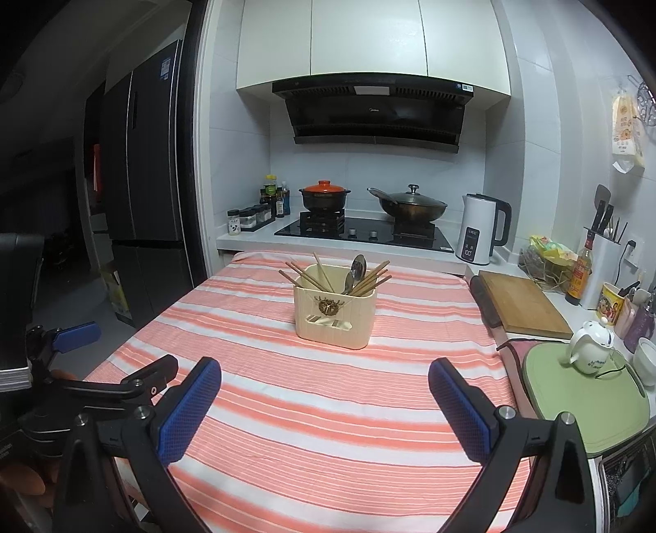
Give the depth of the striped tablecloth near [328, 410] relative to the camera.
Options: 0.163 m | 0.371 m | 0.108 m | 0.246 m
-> 0.371 m
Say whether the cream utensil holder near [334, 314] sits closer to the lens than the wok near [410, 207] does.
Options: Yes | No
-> Yes
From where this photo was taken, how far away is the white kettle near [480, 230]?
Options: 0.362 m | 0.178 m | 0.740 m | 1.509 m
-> 0.740 m
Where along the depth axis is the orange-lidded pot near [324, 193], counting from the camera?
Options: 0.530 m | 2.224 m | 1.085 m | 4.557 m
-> 1.085 m
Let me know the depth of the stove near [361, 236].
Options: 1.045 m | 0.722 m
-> 1.045 m
